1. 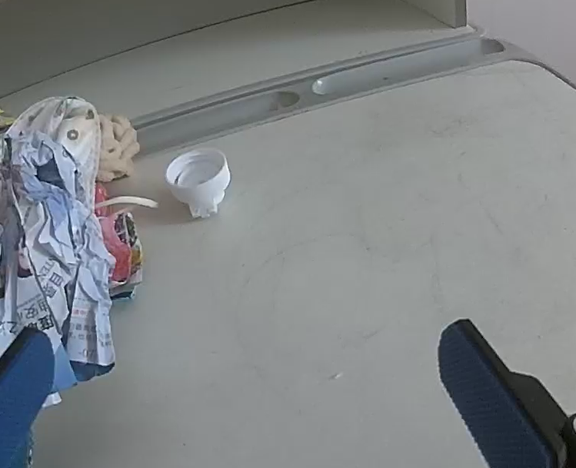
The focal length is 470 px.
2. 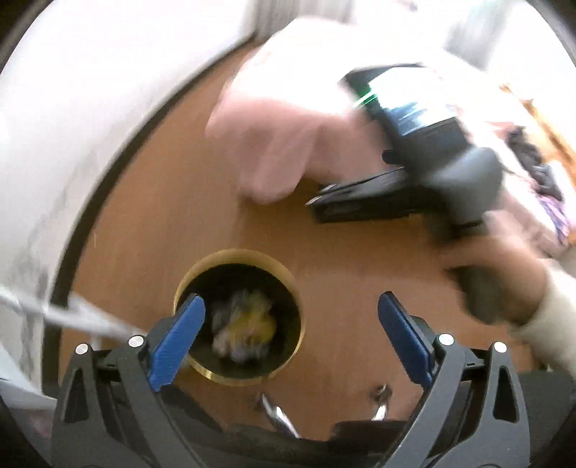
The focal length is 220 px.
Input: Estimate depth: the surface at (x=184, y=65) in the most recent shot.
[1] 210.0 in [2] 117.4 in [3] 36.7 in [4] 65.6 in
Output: [3]
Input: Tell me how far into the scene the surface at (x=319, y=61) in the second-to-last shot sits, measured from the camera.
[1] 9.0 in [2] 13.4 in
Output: [2]
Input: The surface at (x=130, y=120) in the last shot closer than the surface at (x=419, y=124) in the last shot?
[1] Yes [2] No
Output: [2]
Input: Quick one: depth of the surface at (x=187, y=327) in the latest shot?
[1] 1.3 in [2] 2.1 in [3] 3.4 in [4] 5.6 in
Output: [3]
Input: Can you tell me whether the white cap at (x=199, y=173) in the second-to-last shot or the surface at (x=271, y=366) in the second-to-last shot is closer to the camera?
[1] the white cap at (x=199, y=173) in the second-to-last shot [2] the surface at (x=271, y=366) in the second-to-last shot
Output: [2]
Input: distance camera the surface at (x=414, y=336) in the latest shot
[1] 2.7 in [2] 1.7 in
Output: [1]
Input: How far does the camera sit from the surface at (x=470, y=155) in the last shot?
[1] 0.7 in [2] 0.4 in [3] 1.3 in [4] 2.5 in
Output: [4]
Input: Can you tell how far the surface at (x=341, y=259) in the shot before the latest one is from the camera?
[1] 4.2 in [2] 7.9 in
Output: [2]
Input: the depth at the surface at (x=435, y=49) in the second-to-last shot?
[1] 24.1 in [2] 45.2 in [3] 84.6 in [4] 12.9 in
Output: [4]
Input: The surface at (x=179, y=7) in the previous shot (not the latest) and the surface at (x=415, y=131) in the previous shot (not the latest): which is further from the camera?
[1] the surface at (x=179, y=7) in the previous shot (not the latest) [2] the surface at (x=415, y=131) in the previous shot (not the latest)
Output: [1]
